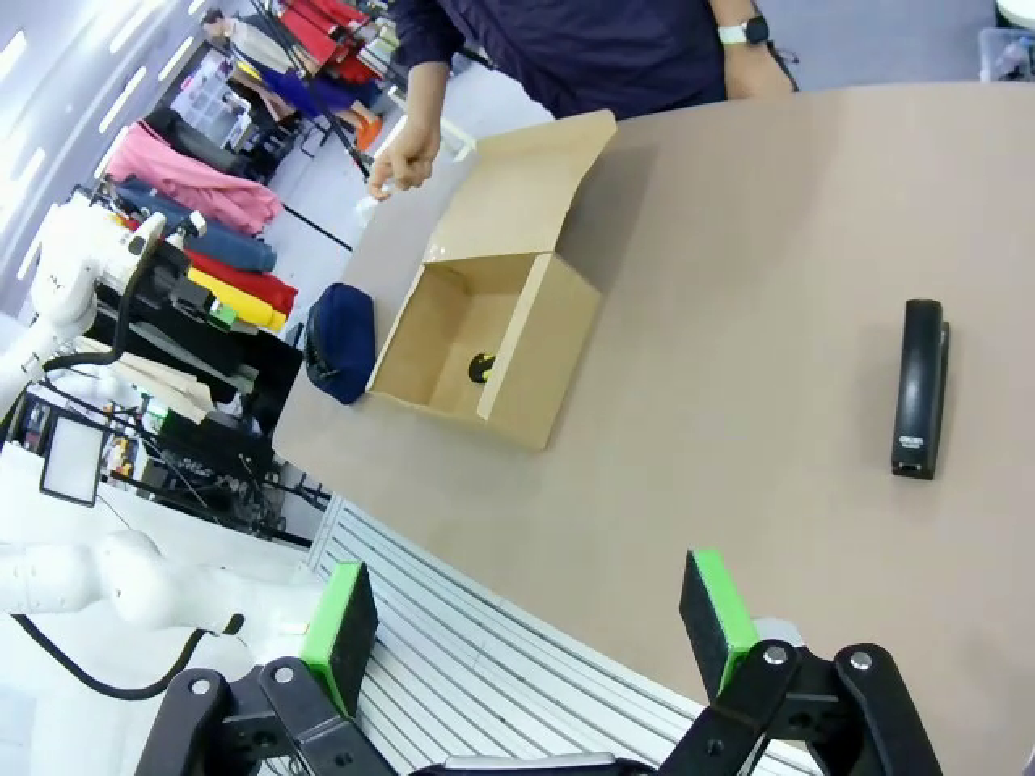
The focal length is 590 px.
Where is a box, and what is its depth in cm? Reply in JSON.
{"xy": [494, 291], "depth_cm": 75.2}
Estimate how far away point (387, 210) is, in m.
1.11
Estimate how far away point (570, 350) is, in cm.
59.4
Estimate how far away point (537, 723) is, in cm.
61.5
